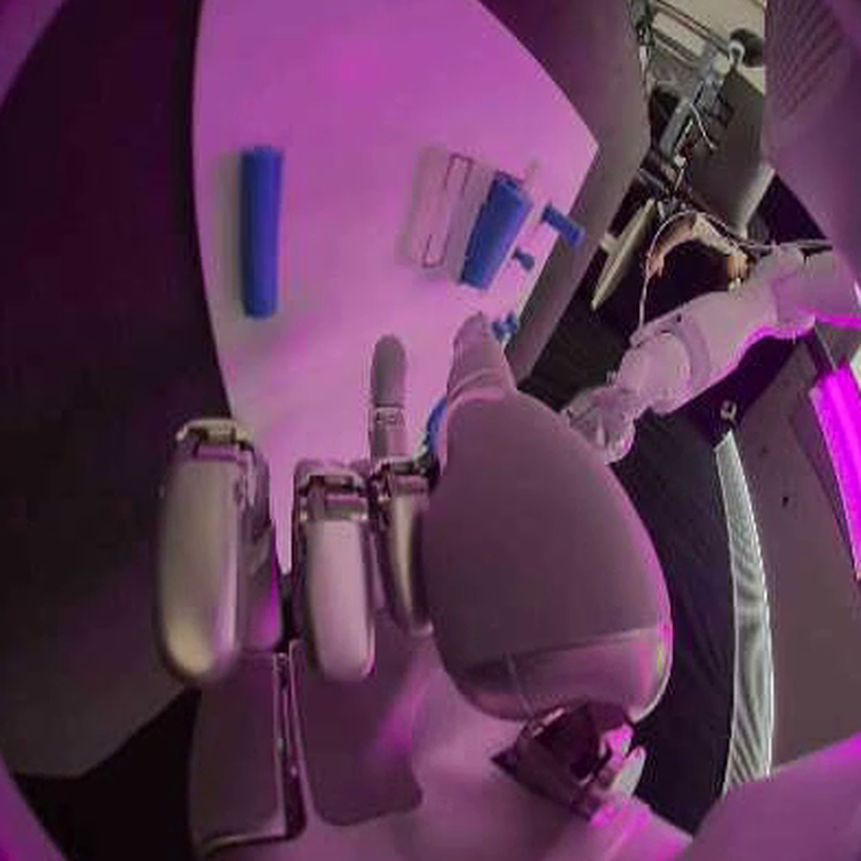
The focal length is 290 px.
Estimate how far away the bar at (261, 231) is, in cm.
8.2
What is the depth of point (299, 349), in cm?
14.1
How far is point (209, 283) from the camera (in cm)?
8.4
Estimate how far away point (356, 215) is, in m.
0.120
